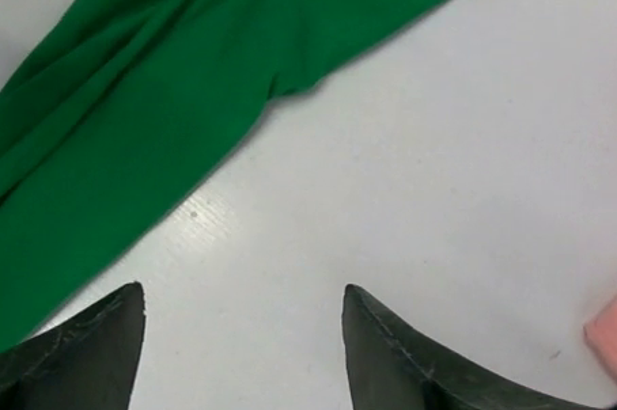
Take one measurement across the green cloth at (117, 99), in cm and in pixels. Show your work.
Physical size ≈ 15.0 cm
Edge pixels: (58, 23), (188, 190)
Size in pixels = √((188 - 58)² + (190 - 23)²) = 212 px
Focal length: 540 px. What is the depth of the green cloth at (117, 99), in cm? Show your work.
Depth = focal length · physical size / size in pixels = 540 · 15.0 / 212 = 38.2 cm
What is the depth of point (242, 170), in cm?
38.3
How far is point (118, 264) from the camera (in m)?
0.369
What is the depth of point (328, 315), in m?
0.369
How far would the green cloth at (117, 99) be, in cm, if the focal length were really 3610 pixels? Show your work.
Depth = focal length · physical size / size in pixels = 3610 · 15.0 / 212 = 255.4 cm
